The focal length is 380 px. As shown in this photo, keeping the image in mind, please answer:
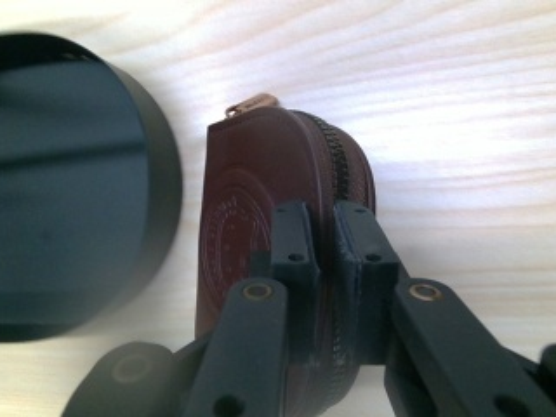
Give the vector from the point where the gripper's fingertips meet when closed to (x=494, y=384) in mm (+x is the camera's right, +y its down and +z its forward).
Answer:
(17, 16, -65)

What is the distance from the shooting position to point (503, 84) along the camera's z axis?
164 mm

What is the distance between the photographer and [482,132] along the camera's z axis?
16.6 centimetres

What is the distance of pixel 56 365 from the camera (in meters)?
0.21

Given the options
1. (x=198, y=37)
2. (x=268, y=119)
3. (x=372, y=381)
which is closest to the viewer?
(x=268, y=119)

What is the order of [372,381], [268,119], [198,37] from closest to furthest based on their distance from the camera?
[268,119], [372,381], [198,37]

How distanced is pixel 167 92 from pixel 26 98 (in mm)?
86

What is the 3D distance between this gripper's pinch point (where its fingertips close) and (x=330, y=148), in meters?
0.04

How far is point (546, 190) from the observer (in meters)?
0.16

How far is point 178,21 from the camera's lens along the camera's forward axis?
0.20 m

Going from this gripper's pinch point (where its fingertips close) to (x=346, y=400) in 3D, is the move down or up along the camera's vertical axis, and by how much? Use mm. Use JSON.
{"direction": "down", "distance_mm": 84}

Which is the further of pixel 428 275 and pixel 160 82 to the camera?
pixel 160 82

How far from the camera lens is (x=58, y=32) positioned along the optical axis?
0.706ft

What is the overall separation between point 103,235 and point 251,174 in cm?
10.1

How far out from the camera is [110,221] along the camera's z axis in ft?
0.67

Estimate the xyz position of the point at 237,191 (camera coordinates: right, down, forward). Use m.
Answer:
(-0.017, -0.007, 0.157)

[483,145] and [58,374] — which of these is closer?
[483,145]

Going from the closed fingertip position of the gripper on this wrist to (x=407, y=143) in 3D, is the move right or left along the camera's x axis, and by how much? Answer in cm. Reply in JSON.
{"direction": "right", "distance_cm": 4.9}

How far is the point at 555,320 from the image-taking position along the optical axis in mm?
159

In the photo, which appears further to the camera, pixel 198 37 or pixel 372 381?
pixel 198 37

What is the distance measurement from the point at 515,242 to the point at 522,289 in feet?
0.07

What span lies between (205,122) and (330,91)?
65 millimetres

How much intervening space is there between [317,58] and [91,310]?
17.8cm

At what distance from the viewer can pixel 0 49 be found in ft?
0.66

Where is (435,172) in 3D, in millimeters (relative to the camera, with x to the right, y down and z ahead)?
(71, -16, 170)

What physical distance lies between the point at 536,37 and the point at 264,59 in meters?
0.12

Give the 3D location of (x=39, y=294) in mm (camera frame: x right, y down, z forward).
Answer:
(-135, 49, 214)
